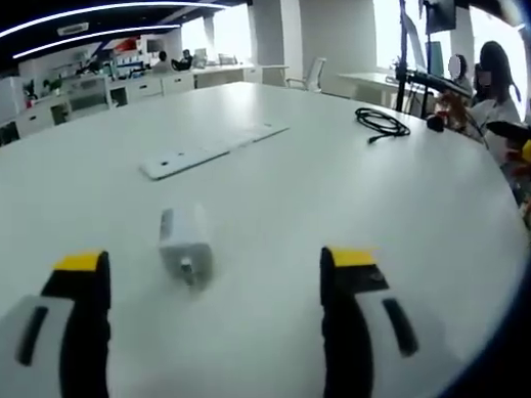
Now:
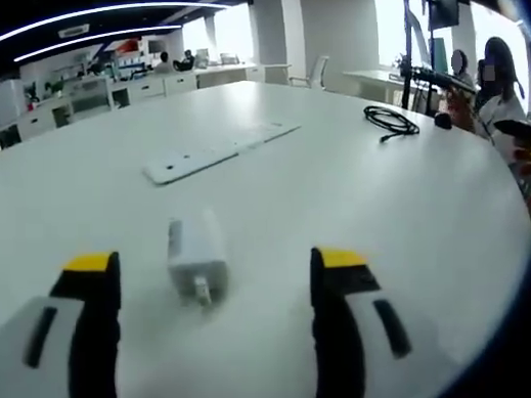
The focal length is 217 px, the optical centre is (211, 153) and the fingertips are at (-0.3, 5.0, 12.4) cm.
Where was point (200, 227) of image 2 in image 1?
[190, 220]
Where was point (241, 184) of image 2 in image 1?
[232, 181]
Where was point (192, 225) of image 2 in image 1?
[184, 218]
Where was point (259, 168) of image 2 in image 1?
[250, 166]
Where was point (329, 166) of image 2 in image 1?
[319, 165]
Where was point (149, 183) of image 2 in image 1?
[145, 179]
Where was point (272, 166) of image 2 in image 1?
[263, 164]
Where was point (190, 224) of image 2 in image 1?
[181, 217]
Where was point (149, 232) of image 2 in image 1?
[142, 226]
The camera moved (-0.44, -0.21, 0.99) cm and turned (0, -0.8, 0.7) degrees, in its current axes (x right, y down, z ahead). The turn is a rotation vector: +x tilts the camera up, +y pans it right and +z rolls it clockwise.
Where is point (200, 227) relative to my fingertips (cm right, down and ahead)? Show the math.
Same point in image 1: (190, 220)
Lens distortion: small
Corrected for the turn = (190, 220) rotated by (0, 0.8, -0.7) degrees = (194, 220)
Disparity in y = 220 - 227 = -7 px, too small to triangulate
Estimated depth ≈ 13.3 cm
Right of the camera ≈ -0.8 cm
Down from the camera ≈ 4.8 cm
From the fingertips = (right, down, depth) - fingertips = (-0.8, 4.8, 13.3) - (-0.3, 5.0, 12.4) = (-0.5, -0.2, 0.9) cm
Between the fingers? maybe
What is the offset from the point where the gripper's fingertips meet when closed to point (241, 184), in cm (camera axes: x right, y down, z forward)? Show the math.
Same point in image 1: (232, 181)
Lens distortion: small
Corrected for the turn = (232, 181) rotated by (0, 0.8, -0.7) degrees = (235, 181)
Disparity in x = 235 - 241 = -6 px, too small to triangulate
Estimated depth ≈ 24.1 cm
Right of the camera = (x - centre x) · depth / focal length = (241 - 211) · 24.1 / 217 = 3.3 cm
Down from the camera = (y - centre y) · depth / focal length = (184 - 153) · 24.1 / 217 = 3.4 cm
From the fingertips = (right, down, depth) - fingertips = (3.3, 3.4, 24.1) - (-0.3, 5.0, 12.4) = (3.6, -1.6, 11.7) cm
Between the fingers? no
